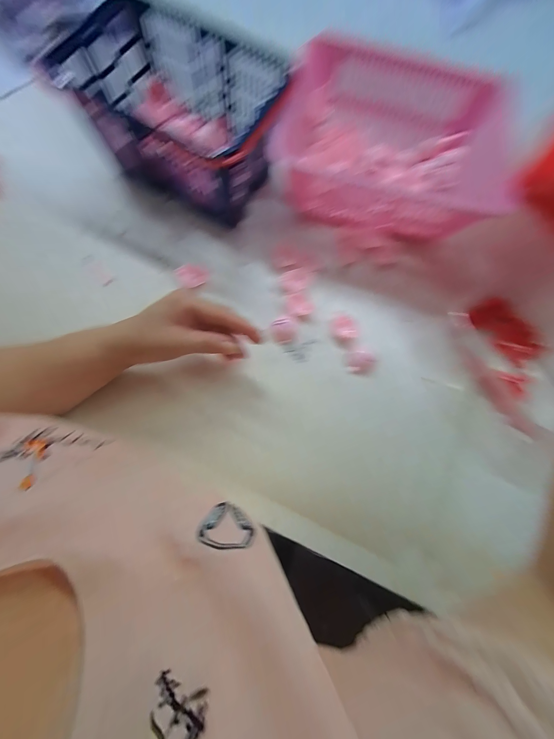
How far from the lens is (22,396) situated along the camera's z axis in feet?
0.740

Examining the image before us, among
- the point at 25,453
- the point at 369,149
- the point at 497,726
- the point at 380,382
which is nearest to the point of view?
the point at 497,726

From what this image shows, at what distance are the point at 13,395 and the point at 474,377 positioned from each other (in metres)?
0.490

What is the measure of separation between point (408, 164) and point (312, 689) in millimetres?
561

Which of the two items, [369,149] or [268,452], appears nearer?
[268,452]

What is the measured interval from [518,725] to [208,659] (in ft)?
0.467

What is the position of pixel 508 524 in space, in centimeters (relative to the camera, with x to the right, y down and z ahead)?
(24.9, 16.6, 27.8)

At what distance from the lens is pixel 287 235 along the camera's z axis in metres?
0.353

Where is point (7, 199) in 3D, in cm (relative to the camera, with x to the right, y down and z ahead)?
(-36.9, -23.3, 35.3)

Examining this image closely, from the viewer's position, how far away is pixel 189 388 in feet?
1.012

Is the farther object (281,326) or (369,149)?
(369,149)

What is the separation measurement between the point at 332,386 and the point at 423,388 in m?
0.114

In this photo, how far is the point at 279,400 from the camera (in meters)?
0.317

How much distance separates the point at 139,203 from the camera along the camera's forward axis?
0.362 m

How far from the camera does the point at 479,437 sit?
31.0cm

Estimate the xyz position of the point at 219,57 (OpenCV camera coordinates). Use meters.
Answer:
(-0.067, -0.365, 0.303)

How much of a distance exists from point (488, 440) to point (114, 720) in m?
0.385

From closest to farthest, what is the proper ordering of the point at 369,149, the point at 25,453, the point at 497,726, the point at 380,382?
1. the point at 497,726
2. the point at 25,453
3. the point at 380,382
4. the point at 369,149

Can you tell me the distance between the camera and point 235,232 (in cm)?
36.2

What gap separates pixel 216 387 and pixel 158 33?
0.436 metres

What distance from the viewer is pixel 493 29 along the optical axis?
20.03 inches

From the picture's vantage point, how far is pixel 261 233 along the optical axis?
35.5 centimetres

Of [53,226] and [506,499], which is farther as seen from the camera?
[53,226]
